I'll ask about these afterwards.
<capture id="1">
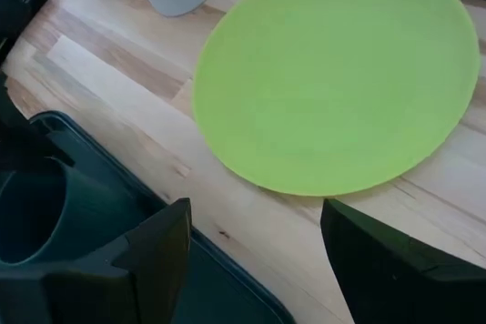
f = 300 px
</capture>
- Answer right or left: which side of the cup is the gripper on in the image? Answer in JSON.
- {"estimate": "right"}
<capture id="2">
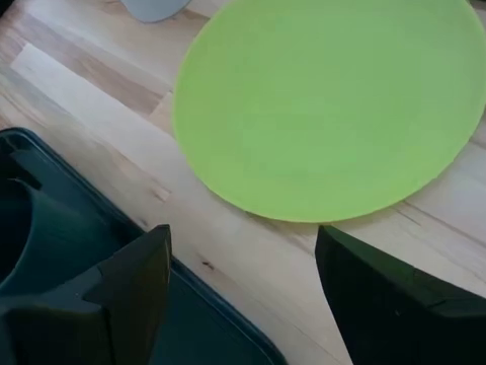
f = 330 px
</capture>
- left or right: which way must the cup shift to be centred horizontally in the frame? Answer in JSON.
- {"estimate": "right"}
